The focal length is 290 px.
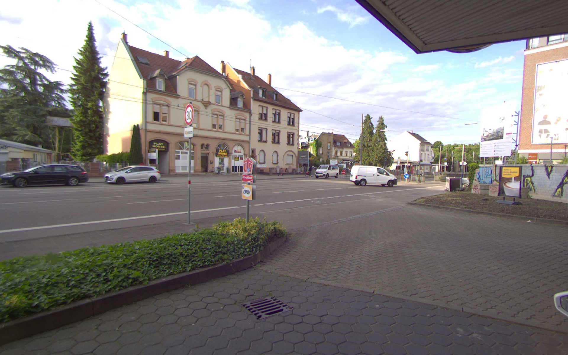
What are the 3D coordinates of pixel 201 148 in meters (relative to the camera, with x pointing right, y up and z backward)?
(-11.18, 3.89, -38.36)

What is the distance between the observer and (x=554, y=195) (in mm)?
14460

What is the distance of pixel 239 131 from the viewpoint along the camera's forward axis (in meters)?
43.0

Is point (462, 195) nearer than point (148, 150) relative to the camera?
Yes

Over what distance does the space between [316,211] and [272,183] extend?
13518 millimetres

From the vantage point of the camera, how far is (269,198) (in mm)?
14667

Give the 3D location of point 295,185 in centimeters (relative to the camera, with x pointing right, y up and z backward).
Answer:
(77, -44, -2351)

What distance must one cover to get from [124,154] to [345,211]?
93.8 ft

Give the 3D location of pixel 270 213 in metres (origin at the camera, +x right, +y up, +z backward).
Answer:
(-0.58, -1.18, -10.51)

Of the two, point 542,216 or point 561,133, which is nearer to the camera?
point 542,216

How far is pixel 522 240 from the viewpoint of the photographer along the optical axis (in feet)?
21.0

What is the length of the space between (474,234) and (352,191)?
42.4 feet

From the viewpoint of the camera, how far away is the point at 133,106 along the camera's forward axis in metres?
33.4

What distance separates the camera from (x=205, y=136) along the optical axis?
38787mm

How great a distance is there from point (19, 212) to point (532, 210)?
54.3ft

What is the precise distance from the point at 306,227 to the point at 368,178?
66.7 ft

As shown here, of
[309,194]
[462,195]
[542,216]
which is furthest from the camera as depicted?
[309,194]

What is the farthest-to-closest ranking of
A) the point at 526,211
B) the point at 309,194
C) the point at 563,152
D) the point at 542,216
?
the point at 563,152 → the point at 309,194 → the point at 526,211 → the point at 542,216

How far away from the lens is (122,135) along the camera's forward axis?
35519 millimetres

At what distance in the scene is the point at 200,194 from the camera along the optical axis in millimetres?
15362

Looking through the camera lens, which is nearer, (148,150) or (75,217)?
(75,217)

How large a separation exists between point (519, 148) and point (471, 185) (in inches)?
791

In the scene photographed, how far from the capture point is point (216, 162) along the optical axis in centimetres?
4048
